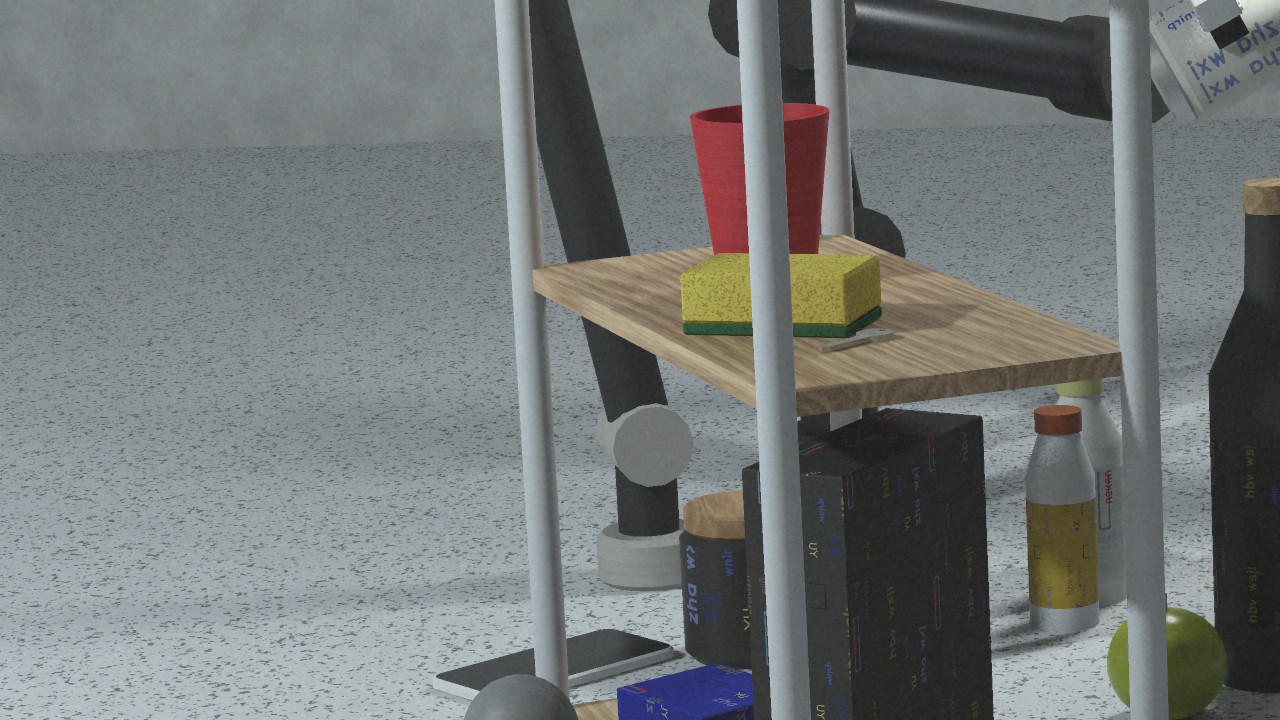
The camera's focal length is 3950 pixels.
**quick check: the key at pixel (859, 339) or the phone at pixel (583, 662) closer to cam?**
the key

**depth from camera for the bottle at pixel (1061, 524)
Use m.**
approximately 2.49 m

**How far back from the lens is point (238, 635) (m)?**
approximately 2.60 m

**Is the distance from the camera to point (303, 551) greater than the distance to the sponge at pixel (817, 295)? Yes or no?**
yes

